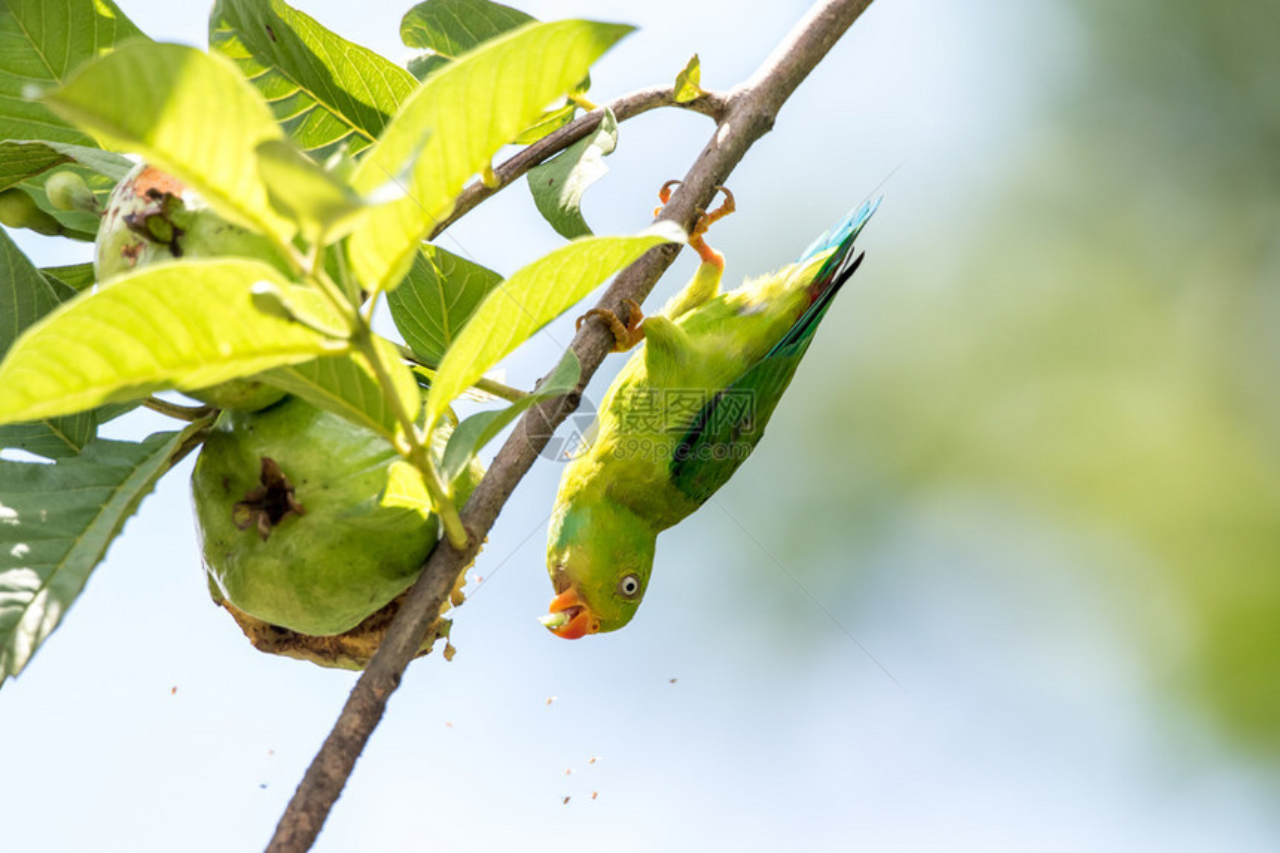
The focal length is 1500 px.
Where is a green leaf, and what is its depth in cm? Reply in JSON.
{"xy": [465, 131], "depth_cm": 33.4}
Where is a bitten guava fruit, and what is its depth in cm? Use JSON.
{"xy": [305, 520], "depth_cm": 40.2}
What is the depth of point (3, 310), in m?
0.408
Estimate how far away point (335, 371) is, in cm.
35.4
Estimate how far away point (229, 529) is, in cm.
40.7
